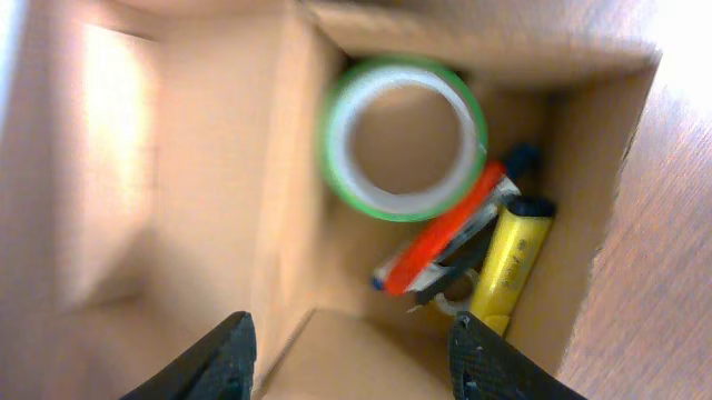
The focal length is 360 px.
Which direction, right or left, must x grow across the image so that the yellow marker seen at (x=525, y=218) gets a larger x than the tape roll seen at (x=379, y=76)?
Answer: right
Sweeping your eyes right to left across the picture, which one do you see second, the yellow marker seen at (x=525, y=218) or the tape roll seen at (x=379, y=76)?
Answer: the tape roll
